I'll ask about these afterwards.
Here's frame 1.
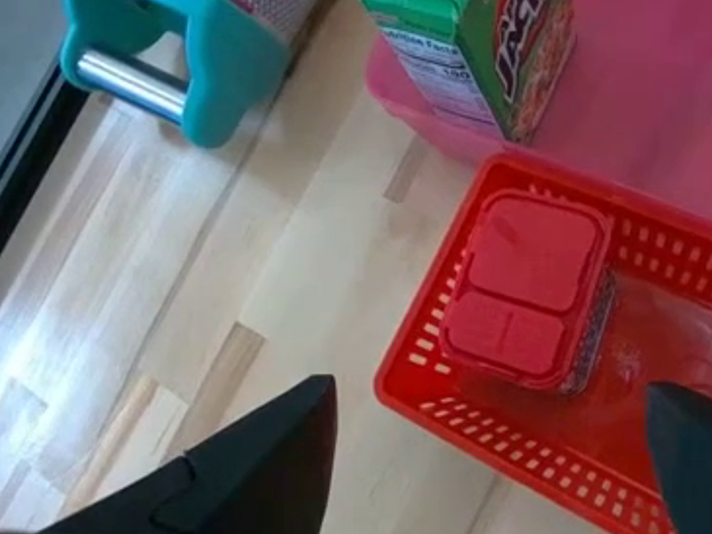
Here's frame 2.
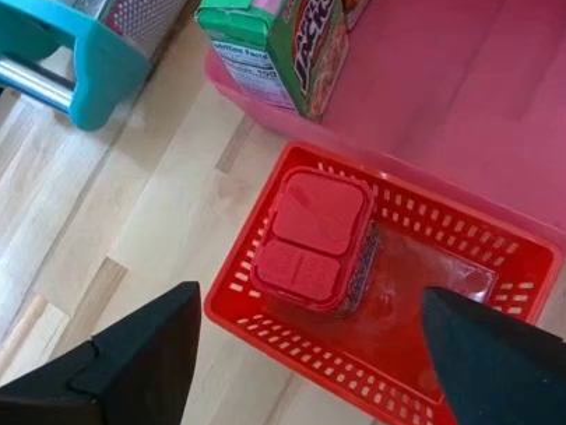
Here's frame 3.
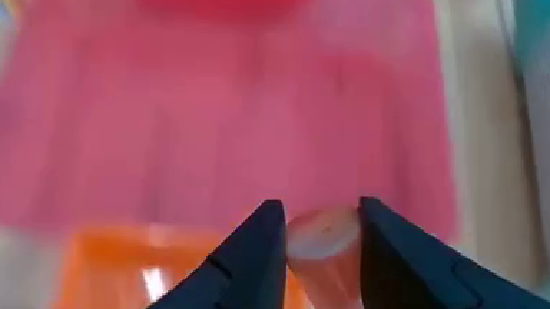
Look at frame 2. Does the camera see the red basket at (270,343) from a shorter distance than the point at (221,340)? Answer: Yes
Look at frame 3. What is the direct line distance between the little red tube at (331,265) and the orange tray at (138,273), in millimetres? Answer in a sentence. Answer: The 3D distance between the little red tube at (331,265) and the orange tray at (138,273) comes to 166 millimetres.
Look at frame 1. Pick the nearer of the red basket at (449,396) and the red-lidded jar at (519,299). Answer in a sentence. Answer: Between the red basket at (449,396) and the red-lidded jar at (519,299), the lens is nearest to the red-lidded jar.
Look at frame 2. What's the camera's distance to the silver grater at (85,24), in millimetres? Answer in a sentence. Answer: Relative to the camera, the silver grater at (85,24) sits at a depth of 293 millimetres.
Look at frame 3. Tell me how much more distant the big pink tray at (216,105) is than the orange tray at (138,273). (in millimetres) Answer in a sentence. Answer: The front-to-back separation from the orange tray at (138,273) back to the big pink tray at (216,105) is 94 millimetres.
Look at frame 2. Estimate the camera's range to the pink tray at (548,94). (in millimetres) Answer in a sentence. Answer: The pink tray at (548,94) sits 291 millimetres from the camera.
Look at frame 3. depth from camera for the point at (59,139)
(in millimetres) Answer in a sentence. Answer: From where the picture was taken, the point at (59,139) is about 310 millimetres away.
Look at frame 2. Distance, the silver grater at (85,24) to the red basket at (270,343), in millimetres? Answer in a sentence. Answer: The segment joining the silver grater at (85,24) and the red basket at (270,343) has a length of 234 millimetres.
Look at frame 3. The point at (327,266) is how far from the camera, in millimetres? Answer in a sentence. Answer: From the lens, the point at (327,266) is about 97 millimetres away.
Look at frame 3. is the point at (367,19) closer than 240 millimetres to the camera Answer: No
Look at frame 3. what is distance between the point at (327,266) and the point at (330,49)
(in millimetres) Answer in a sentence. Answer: Measured in 3D, the distance from the point at (327,266) to the point at (330,49) is 283 millimetres.
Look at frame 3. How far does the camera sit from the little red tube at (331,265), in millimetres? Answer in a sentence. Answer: From where the picture was taken, the little red tube at (331,265) is about 97 millimetres away.
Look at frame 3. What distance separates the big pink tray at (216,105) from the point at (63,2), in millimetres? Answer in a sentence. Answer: The straight-line distance between the big pink tray at (216,105) and the point at (63,2) is 120 millimetres.
